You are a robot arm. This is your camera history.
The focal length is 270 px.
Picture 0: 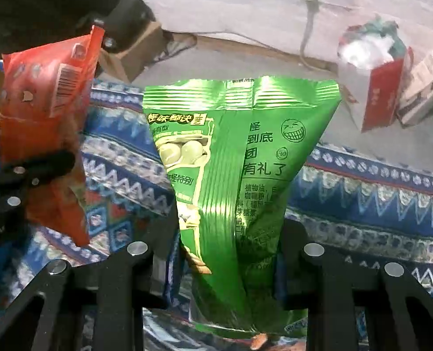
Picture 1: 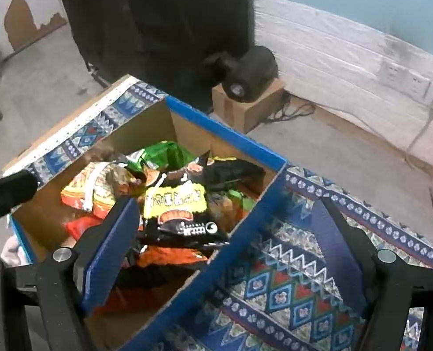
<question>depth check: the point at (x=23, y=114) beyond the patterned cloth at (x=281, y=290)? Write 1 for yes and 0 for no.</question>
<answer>1</answer>
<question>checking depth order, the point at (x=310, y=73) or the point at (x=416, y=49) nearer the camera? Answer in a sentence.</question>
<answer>Out of the point at (x=310, y=73) and the point at (x=416, y=49), closest to the camera is the point at (x=416, y=49).</answer>
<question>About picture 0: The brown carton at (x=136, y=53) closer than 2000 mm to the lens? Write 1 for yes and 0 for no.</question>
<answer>1</answer>
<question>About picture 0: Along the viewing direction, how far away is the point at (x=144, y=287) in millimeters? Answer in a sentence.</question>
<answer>In camera coordinates, the point at (x=144, y=287) has a depth of 71 mm.</answer>
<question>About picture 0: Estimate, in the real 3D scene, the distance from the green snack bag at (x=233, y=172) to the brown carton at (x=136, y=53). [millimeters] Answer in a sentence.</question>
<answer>The green snack bag at (x=233, y=172) and the brown carton at (x=136, y=53) sit about 939 mm from each other.</answer>
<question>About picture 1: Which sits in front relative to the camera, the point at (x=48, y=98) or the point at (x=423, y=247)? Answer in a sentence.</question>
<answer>The point at (x=48, y=98) and the point at (x=423, y=247) differ in depth, and the closer of them is the point at (x=423, y=247).</answer>
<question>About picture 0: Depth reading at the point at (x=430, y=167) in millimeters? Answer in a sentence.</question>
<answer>Measured from the camera, the point at (x=430, y=167) is 615 mm away.</answer>
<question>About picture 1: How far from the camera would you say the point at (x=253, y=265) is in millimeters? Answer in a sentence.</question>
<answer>The distance from the camera to the point at (x=253, y=265) is 345 mm.</answer>
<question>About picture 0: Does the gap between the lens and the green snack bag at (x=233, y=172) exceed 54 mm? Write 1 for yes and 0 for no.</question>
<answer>1</answer>
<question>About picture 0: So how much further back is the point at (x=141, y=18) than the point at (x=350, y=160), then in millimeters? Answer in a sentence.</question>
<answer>The distance from the camera to the point at (x=141, y=18) minus the distance to the point at (x=350, y=160) comes out to 575 mm.</answer>
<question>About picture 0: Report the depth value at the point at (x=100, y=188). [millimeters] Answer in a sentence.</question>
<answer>The distance from the camera to the point at (x=100, y=188) comes out to 306 mm.</answer>
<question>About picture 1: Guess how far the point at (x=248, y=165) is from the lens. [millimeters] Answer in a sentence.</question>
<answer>The range from the camera to the point at (x=248, y=165) is 344 mm.</answer>
